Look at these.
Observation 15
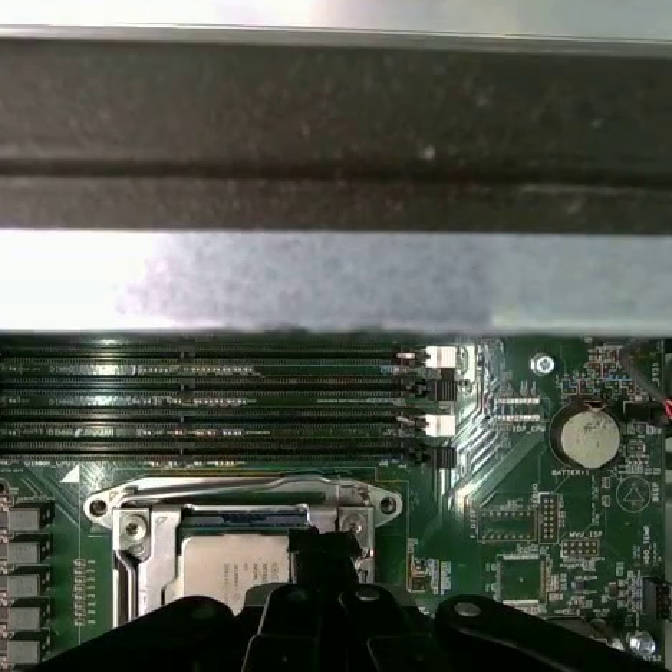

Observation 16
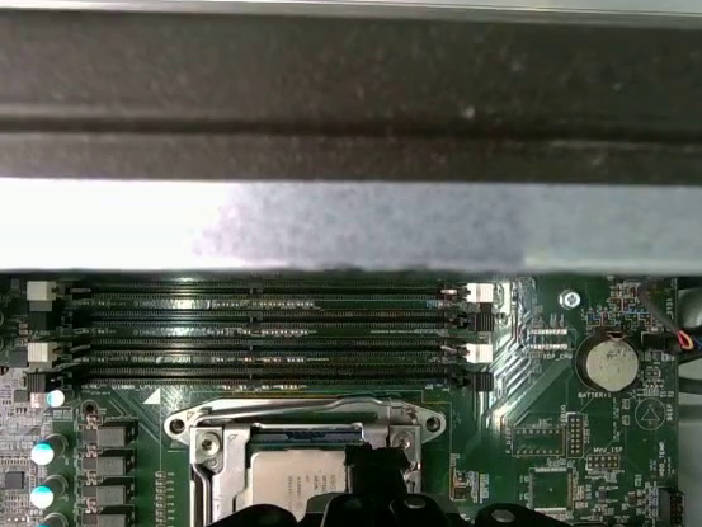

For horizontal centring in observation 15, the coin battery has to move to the left.
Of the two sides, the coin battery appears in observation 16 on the right.
